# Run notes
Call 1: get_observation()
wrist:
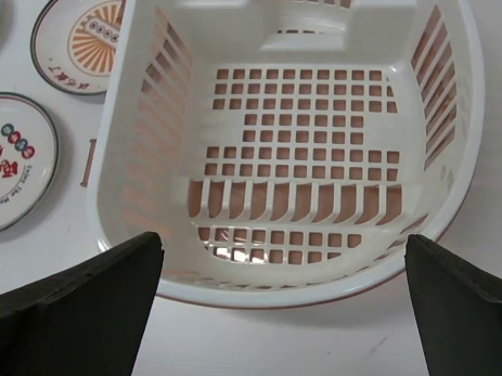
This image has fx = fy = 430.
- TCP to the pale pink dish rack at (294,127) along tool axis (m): 0.312
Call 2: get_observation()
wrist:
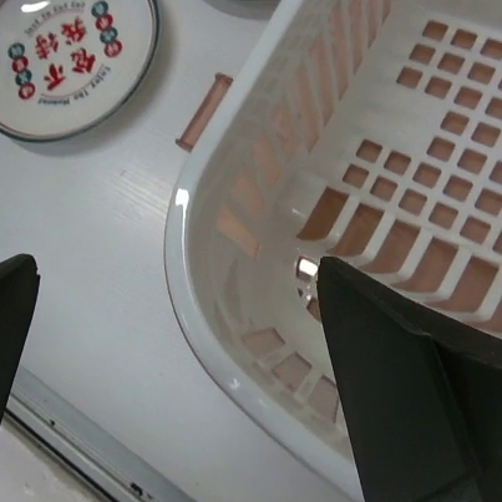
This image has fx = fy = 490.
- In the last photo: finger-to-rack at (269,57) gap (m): 0.129
